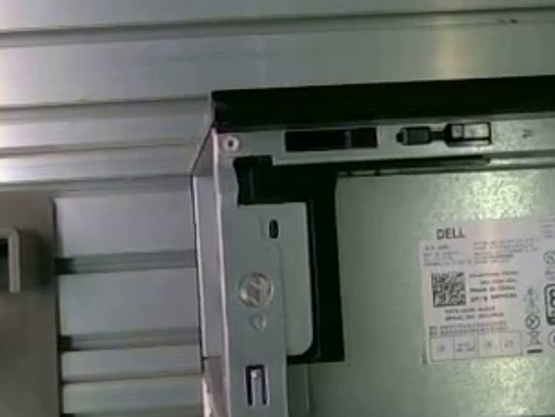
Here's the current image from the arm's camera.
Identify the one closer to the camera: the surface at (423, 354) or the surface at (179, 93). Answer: Weighing the surface at (423, 354) against the surface at (179, 93) for camera distance, the nearer is the surface at (423, 354).
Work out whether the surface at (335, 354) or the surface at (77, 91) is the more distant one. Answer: In terms of distance to the camera, between the surface at (335, 354) and the surface at (77, 91) the larger belongs to the surface at (77, 91).
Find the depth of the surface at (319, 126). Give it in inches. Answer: The picture puts the surface at (319, 126) at a depth of 8.3 inches.
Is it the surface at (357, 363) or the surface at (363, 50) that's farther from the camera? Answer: In this photo, of the surface at (357, 363) and the surface at (363, 50), the more distant one is the surface at (363, 50).
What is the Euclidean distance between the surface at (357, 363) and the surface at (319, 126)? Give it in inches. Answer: Between the surface at (357, 363) and the surface at (319, 126), the distance is 2.8 inches.
